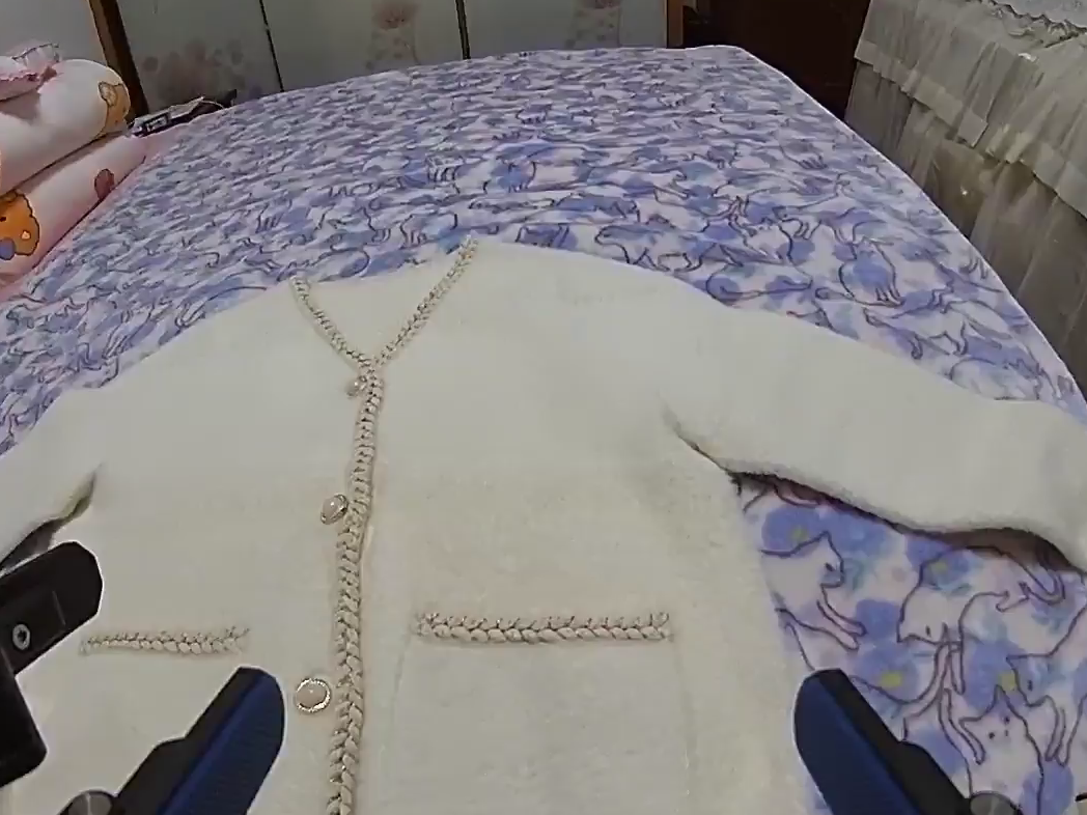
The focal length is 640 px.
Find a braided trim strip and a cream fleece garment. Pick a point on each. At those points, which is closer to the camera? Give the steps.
Braided trim strip: at (436, 627), depth ~ 35.1 cm
Cream fleece garment: at (442, 496), depth ~ 41.8 cm
Compare the depths: 35.1 < 41.8
Closer to the camera: braided trim strip
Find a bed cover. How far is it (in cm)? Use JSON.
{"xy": [1047, 683], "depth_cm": 28.3}
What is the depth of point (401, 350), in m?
0.525
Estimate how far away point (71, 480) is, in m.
0.448
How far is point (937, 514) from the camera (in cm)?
36.9
